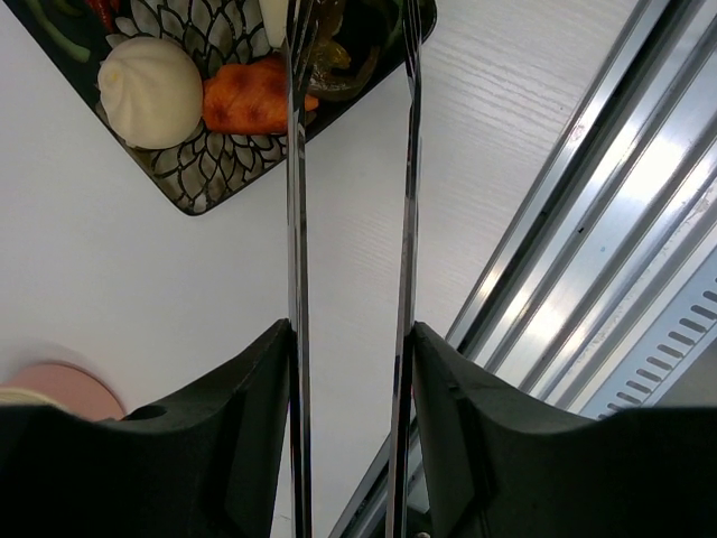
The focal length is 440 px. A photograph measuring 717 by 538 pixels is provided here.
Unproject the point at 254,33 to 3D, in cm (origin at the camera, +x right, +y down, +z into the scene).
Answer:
(-5.9, -13.5, 24.4)

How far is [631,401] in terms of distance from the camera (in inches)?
12.13

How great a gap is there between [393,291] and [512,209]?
9.4 cm

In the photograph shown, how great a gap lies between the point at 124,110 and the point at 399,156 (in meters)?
0.152

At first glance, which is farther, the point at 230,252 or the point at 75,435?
the point at 230,252

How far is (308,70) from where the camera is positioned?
0.735 feet

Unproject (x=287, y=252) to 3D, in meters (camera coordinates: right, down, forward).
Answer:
(-0.050, -0.014, 0.301)

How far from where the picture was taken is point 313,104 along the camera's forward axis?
240 millimetres

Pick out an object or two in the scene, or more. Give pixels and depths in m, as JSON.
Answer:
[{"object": "orange carrot", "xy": [252, 98], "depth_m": 0.238}, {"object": "plate", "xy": [192, 185], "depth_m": 0.271}, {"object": "round bun", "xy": [149, 76], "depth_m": 0.218}]

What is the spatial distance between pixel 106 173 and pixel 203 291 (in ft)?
0.343

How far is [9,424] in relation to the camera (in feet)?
0.108

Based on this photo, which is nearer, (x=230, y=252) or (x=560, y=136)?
(x=560, y=136)

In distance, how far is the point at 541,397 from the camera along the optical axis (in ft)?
1.040

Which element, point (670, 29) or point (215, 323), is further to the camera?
point (215, 323)

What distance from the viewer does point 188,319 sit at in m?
0.336

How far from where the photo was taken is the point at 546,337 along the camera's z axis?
11.77 inches

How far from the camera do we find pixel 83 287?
1.112 feet

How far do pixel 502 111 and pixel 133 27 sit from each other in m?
0.218
